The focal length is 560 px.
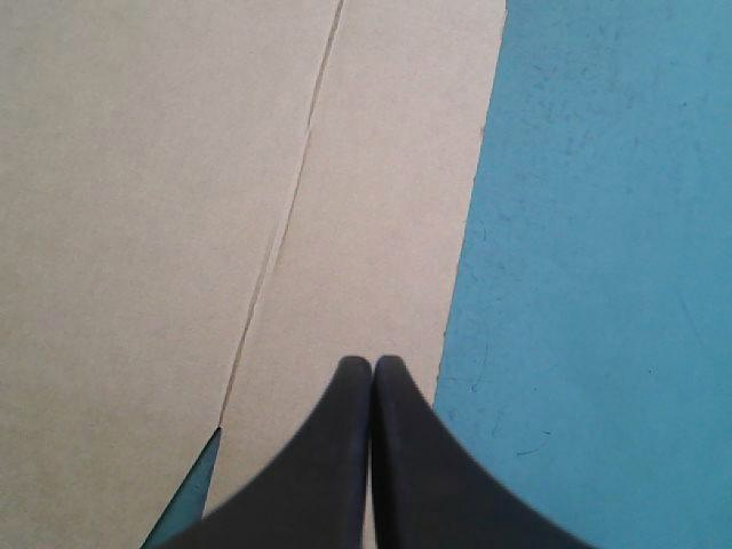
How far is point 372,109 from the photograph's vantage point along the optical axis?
0.284m

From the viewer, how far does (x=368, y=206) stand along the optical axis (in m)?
0.268

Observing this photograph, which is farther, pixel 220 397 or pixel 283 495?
pixel 220 397

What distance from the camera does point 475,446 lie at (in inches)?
11.13

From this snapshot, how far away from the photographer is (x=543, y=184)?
327mm

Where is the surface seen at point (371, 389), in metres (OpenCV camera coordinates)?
(0.001, 0.026, 0.102)

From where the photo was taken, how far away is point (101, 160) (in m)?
0.262

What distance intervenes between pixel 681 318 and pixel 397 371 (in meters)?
0.263

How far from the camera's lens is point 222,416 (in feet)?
0.775

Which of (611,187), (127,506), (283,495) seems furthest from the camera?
(611,187)

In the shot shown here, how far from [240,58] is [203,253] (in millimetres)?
103

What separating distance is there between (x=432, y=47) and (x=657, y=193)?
0.157 meters

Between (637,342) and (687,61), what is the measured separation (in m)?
0.185

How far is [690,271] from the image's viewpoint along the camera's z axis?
32.0 cm

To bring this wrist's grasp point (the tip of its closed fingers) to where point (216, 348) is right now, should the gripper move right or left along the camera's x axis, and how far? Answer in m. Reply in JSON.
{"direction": "left", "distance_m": 0.065}

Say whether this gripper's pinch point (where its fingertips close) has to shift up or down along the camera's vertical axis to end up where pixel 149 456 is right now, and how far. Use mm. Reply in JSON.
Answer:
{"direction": "down", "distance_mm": 51}

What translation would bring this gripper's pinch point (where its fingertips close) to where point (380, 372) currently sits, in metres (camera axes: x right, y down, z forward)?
(0.002, -0.008, -0.014)

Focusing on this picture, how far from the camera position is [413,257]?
0.264 metres

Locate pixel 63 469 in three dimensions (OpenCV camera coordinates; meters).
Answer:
(-0.118, 0.087, 0.224)

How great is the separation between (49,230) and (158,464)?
4.40 inches

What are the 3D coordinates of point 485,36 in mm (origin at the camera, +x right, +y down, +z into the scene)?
(66, -115, 310)

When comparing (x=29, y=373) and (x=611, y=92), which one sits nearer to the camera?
(x=29, y=373)

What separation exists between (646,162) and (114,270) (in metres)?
0.296

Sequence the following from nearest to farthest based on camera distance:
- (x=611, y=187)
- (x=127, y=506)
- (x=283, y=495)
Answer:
(x=283, y=495) < (x=127, y=506) < (x=611, y=187)

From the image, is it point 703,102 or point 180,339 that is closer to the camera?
point 180,339

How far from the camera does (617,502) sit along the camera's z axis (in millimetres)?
280

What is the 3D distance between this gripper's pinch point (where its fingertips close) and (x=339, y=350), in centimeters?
12.6
